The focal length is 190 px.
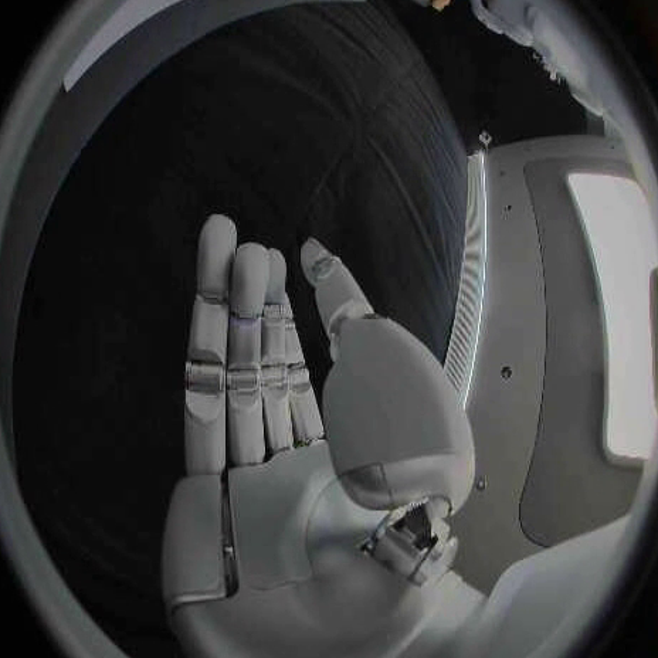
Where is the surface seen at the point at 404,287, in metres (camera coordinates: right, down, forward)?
(0.414, -0.184, 0.986)

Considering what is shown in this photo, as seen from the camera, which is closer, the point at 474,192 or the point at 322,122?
the point at 322,122

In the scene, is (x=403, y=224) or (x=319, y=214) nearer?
(x=319, y=214)

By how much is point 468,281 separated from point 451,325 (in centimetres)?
40.2

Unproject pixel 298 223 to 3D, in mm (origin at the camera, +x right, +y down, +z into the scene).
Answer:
(-98, -275, 580)

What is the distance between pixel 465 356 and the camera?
4.298ft

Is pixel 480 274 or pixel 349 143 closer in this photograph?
pixel 349 143

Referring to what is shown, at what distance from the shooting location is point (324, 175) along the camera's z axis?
24.42 inches

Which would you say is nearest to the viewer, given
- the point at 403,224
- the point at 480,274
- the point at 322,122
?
the point at 322,122

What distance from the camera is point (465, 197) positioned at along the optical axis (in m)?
1.771

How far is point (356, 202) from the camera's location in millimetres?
737

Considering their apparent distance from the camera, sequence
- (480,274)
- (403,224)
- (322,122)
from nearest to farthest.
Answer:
(322,122) < (403,224) < (480,274)

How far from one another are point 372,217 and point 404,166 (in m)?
0.484

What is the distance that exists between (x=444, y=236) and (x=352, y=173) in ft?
3.435

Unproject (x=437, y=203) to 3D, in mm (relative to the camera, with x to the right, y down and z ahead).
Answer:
(846, -784, 1230)

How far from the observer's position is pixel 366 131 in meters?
0.738

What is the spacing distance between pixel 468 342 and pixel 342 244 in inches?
51.51

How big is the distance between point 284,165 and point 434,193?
1.247 meters

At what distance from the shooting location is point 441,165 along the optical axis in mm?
1305

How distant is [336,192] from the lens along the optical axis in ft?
2.191

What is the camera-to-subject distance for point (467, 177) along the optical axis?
185.2cm

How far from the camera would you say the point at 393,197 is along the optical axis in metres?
0.890

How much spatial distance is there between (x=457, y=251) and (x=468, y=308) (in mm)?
457
